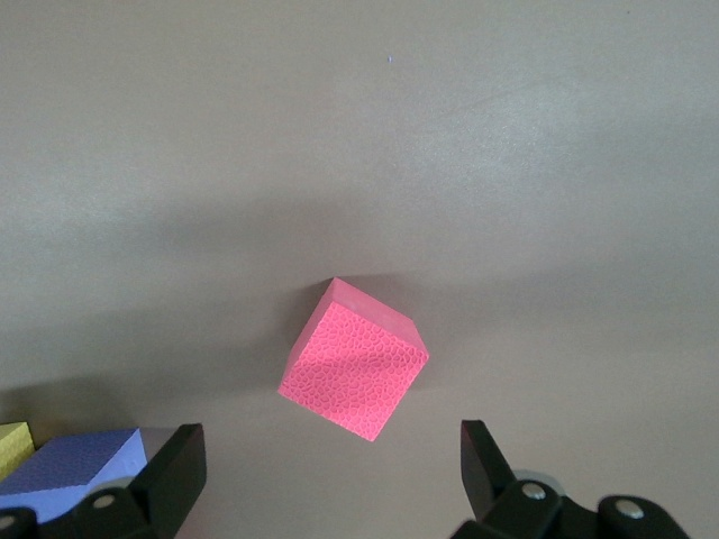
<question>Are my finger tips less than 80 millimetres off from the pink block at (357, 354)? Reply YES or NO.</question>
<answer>YES.</answer>
